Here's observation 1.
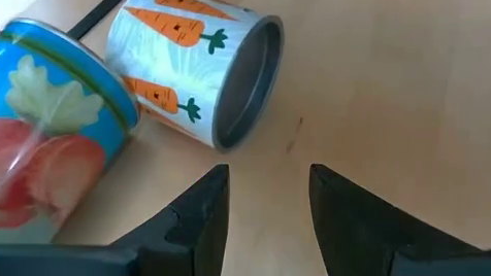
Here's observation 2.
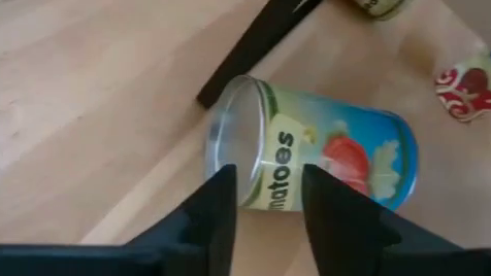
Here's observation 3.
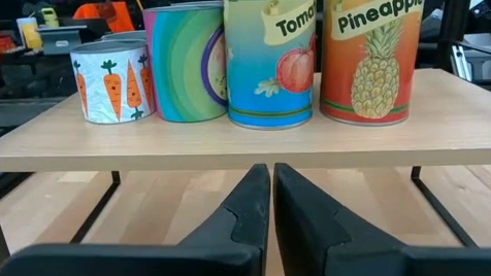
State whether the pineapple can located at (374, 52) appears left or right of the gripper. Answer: My answer: right.
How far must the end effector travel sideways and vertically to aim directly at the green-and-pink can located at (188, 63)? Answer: It needs 4.7cm left and 0.9cm up.
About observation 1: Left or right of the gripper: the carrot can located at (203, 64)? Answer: Going by the photo, left.
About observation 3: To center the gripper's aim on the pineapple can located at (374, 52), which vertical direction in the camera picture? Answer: Shift up, then it points at the pineapple can located at (374, 52).
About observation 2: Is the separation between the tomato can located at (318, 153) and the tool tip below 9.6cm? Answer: yes
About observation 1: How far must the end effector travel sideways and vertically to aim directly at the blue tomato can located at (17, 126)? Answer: 8.5cm left and 1.4cm up, then it's aligned.
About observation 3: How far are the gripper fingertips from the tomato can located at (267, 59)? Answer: 13.2cm from the fingertips.
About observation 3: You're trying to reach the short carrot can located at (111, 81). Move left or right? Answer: Left.
